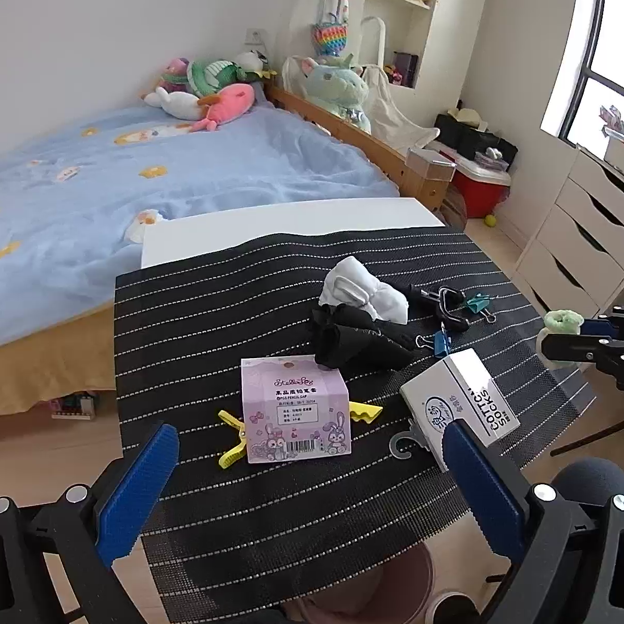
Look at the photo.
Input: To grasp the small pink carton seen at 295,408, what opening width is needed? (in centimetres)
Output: 6.3 cm.
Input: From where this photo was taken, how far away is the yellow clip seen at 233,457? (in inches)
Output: 7.1 in.
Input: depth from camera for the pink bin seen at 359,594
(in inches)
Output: 17.7 in.
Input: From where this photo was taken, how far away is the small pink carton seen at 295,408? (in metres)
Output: 0.184 m.
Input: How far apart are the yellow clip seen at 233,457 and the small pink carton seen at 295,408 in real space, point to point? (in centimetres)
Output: 4.9 cm.
